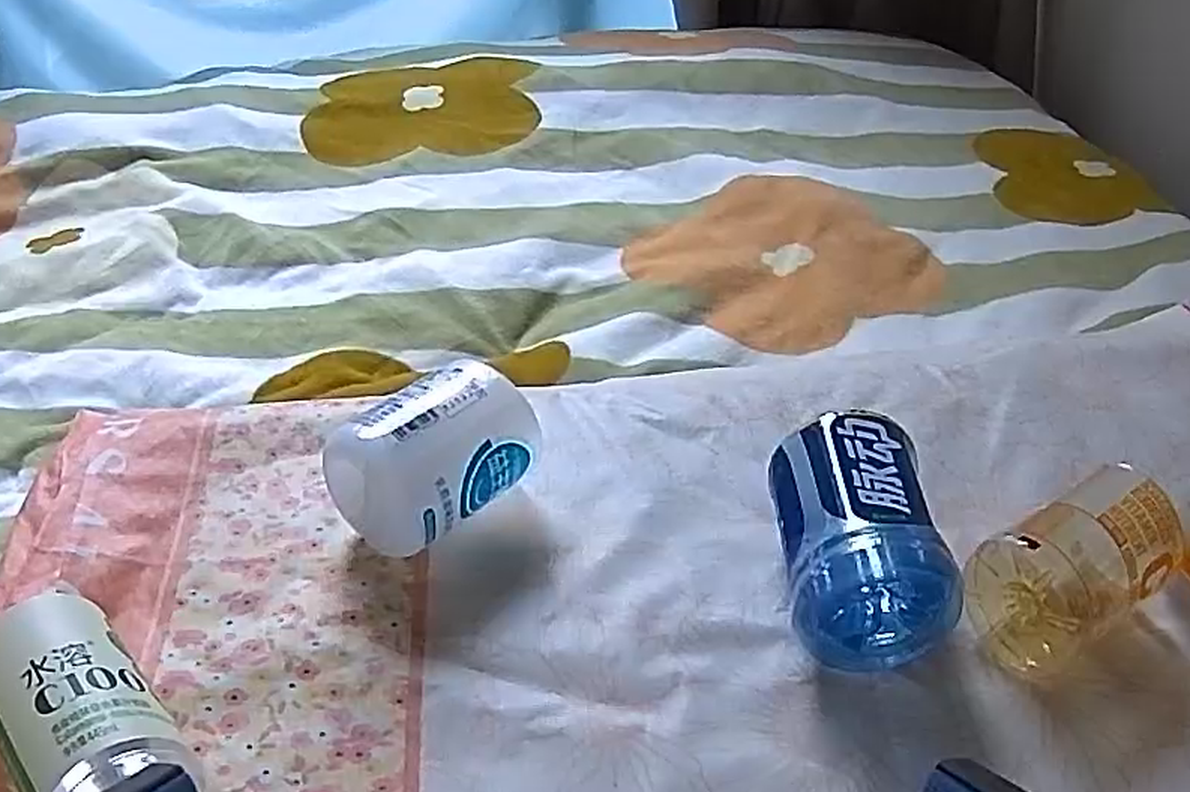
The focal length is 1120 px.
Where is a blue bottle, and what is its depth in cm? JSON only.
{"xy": [877, 590], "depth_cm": 38.7}
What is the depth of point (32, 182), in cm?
109.7
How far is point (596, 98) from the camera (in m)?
1.16
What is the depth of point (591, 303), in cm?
91.5
